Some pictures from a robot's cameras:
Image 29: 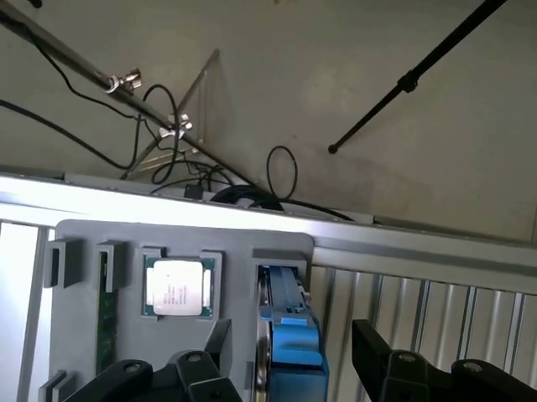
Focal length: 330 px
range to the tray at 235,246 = 26.2 cm
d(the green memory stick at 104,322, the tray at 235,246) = 11.4 cm
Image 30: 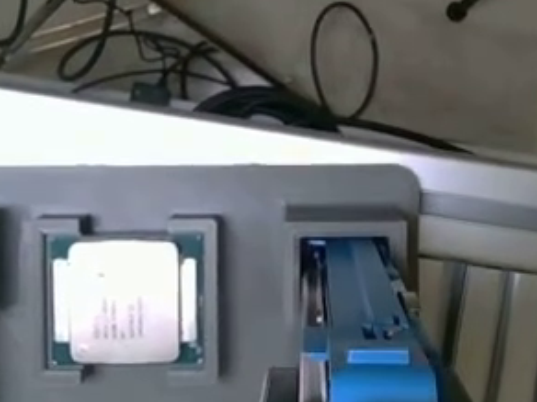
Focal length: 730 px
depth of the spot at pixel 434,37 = 107.0 cm
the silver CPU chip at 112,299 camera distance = 25.3 cm
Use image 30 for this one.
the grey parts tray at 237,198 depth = 25.9 cm
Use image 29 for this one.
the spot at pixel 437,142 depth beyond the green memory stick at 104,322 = 86.5 cm
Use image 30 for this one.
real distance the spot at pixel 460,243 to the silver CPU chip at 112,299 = 12.5 cm
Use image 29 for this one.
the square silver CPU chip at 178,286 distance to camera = 25.0 cm
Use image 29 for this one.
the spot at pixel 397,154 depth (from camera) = 111.2 cm
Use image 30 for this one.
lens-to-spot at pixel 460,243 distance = 26.5 cm
